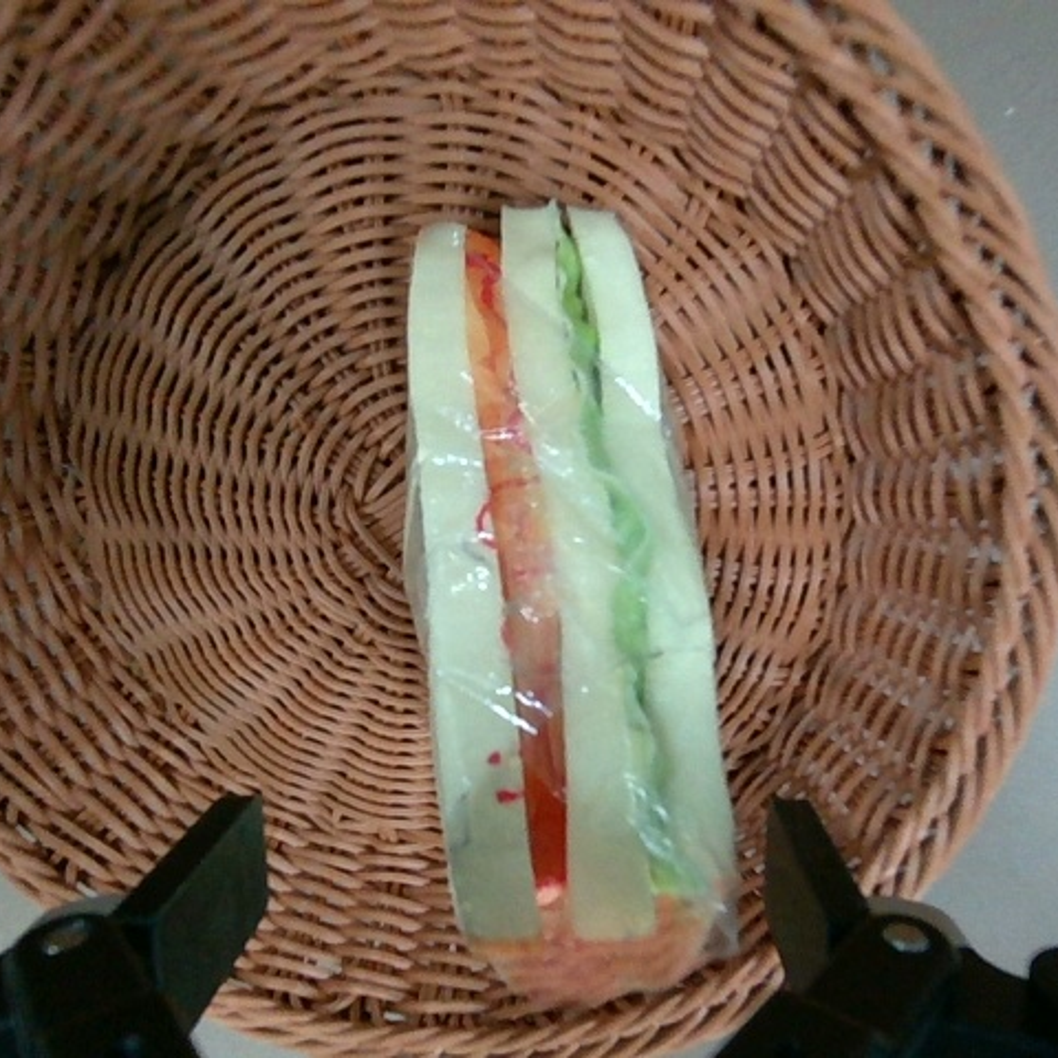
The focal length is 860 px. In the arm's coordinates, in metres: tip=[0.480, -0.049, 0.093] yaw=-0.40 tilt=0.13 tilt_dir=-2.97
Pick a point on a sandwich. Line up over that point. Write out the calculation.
Sandwich: at (560, 620)
Where the gripper would land: (522, 814)
Error right in the image ~ 0.010 m
Error up in the image ~ 0.042 m
Image right, in the arm's axes = (cos(yaw), sin(yaw)) = (cos(-0.40), sin(-0.40)) = (0.921, -0.389)
Image up, in the arm's axes = (-sin(yaw), cos(yaw)) = (0.389, 0.921)
Move = error right * image right + error up * image up = 0.010 * (0.921, -0.389) + 0.042 * (0.389, 0.921) = (0.026, 0.035) m
New position = tip + move = (0.480, -0.049) + (0.026, 0.035) = (0.506, -0.014) m
Length of the move = sqrt(0.026**2 + 0.035**2) = 0.044 m
Already lined up (within 0.02 m)? 0.044 >= 0.02, so no
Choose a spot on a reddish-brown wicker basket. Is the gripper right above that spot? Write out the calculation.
Reddish-brown wicker basket: at (159, 444)
Where the gripper would land: (522, 814)
Error right in the image ~ -0.113 m
Error up in the image ~ 0.061 m
Image right, in the arm's axes = (cos(yaw), sin(yaw)) = (cos(-0.40), sin(-0.40)) = (0.921, -0.389)
Image up, in the arm's axes = (-sin(yaw), cos(yaw)) = (0.389, 0.921)
Move = error right * image right + error up * image up = -0.113 * (0.921, -0.389) + 0.061 * (0.389, 0.921) = (-0.080, 0.100) m
New position = tip + move = (0.480, -0.049) + (-0.080, 0.100) = (0.400, 0.051) m
Length of the move = sqrt((-0.080)**2 + 0.100**2) = 0.128 m
Lined up (within 0.02 m)? 0.128 >= 0.02, so no
